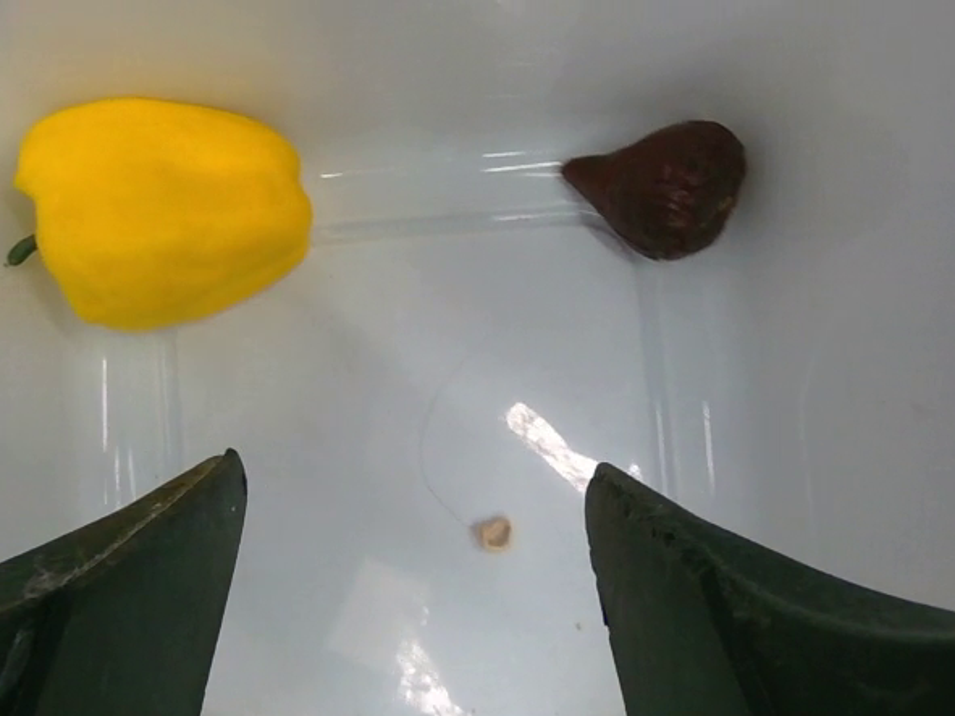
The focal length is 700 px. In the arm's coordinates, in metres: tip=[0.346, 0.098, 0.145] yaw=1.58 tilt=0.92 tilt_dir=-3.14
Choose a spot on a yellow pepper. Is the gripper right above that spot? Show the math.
Yellow pepper: at (159, 181)
Going straight down, the gripper lands at: (416, 457)
Error right in the image ≈ -0.081 m
Error up in the image ≈ 0.090 m
Image right, in the arm's axes = (cos(yaw), sin(yaw)) = (cos(1.58), sin(1.58)) = (-0.009, 1.000)
Image up, in the arm's axes = (-sin(yaw), cos(yaw)) = (-1.000, -0.009)
Move = error right × image right + error up × image up = -0.081 × (-0.009, 1.000) + 0.090 × (-1.000, -0.009) = (-0.089, -0.082) m
Target = tip + move = (0.346, 0.098) + (-0.089, -0.082) = (0.257, 0.016) m
Distance to move = √((-0.089)² + (-0.082)²) = 0.121 m
Lined up (within 0.02 m)? 0.121 ≥ 0.02, so no
